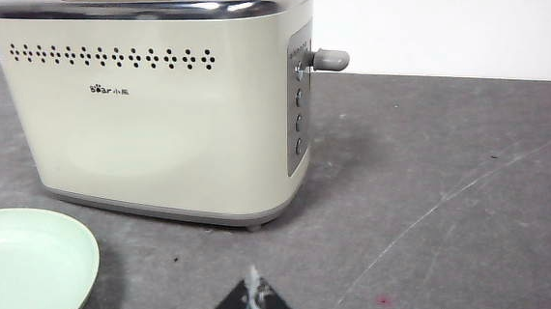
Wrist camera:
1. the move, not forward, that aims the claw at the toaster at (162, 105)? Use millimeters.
left: 64 mm, up: 27 mm
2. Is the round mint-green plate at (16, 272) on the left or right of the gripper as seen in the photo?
left
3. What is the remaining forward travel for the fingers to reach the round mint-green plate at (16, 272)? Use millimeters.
about 175 mm
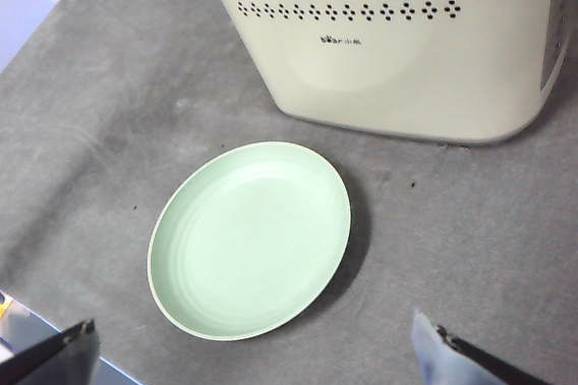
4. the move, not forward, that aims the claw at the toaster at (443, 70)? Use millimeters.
right: 124 mm, up: 68 mm
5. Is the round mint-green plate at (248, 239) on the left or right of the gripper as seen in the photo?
left
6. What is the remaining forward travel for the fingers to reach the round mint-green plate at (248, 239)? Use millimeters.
about 283 mm
